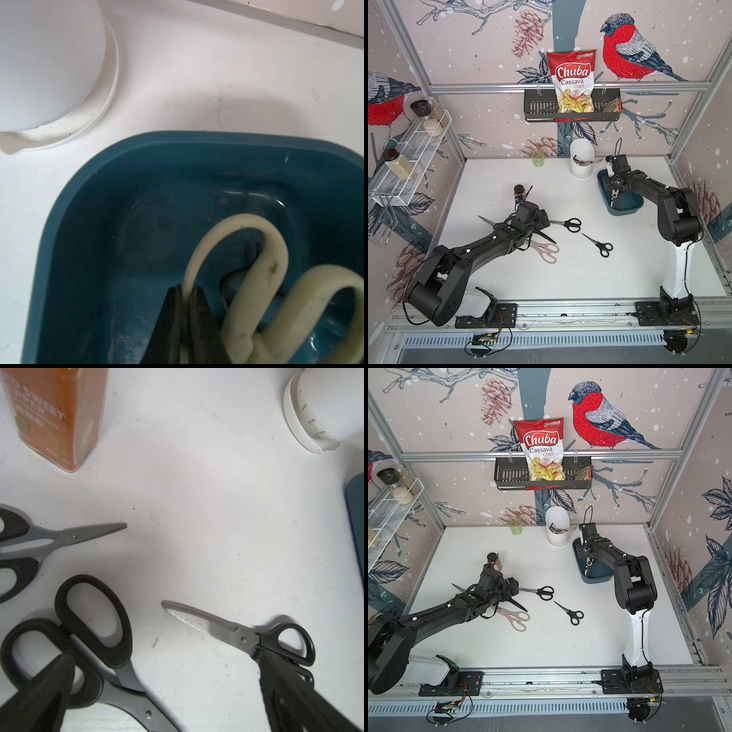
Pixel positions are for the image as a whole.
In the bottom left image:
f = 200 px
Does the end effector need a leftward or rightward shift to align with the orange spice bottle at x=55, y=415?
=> Horizontally, the orange spice bottle at x=55, y=415 is offset from the gripper to the left.
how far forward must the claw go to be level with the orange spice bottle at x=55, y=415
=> The forward offset of the orange spice bottle at x=55, y=415 from the gripper's fingertips along the gripper's axis is 2.5 in.
